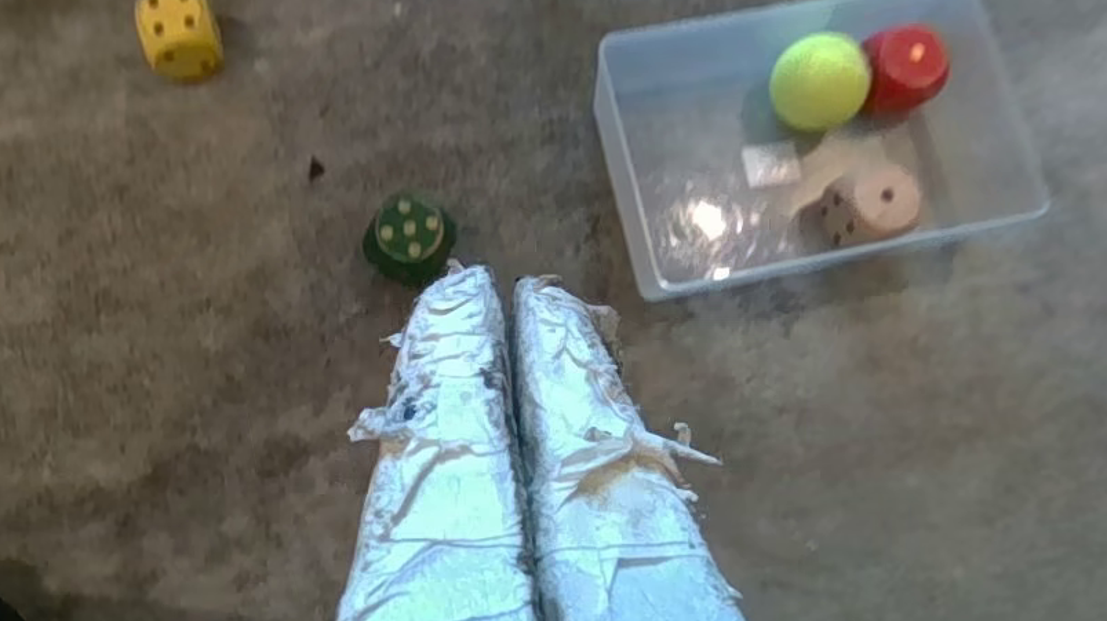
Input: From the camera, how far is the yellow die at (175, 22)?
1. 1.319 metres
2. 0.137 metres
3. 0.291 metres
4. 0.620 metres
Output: 4
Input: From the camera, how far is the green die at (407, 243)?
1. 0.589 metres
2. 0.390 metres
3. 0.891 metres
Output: 1
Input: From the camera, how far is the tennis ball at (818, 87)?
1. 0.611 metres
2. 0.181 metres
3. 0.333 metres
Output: 1
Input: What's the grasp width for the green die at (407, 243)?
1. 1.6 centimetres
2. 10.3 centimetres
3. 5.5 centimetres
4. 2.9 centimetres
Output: 3
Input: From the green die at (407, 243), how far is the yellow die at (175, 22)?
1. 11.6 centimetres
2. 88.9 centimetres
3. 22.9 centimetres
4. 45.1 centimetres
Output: 3
